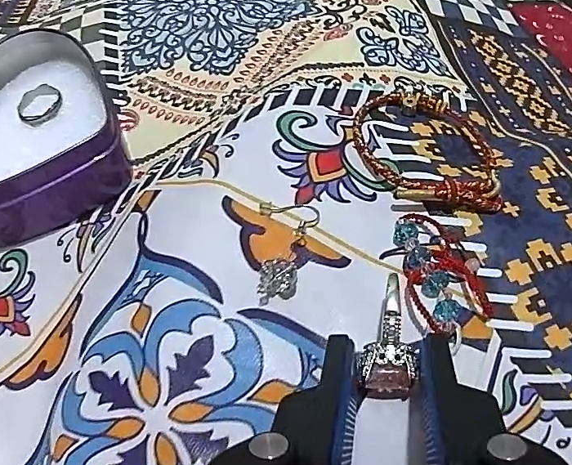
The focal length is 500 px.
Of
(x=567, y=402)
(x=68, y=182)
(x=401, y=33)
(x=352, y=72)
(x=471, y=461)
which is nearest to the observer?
(x=471, y=461)

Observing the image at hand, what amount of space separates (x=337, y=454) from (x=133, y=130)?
18.1 centimetres

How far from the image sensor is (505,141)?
19.8 centimetres

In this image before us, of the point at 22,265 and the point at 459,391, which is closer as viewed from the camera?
the point at 459,391

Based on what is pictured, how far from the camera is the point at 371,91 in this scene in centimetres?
19.9

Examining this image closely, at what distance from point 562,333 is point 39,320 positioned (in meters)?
0.175

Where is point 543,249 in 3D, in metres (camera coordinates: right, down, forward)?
(0.084, 0.006, 0.149)

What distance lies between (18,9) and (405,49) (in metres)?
0.296

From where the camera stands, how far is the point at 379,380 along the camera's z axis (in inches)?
4.76

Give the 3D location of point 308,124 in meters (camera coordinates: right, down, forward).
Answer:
(0.007, -0.039, 0.178)

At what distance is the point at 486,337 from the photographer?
0.131 meters

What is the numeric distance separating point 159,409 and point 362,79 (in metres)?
0.149

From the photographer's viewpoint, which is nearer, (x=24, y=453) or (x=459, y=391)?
(x=459, y=391)

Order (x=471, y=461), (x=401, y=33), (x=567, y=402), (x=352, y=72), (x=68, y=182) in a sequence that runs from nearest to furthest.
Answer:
(x=471, y=461)
(x=567, y=402)
(x=68, y=182)
(x=352, y=72)
(x=401, y=33)

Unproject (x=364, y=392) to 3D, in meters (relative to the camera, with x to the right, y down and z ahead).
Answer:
(0.018, 0.040, 0.120)

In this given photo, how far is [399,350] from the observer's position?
12.8 centimetres

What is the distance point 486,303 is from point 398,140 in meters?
0.074

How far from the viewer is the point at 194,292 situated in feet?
0.457

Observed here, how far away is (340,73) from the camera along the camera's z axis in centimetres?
19.8

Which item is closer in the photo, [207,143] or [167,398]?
[167,398]

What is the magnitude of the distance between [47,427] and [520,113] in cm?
24.3

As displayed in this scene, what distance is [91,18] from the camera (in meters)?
0.254

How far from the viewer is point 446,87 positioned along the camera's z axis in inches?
8.47
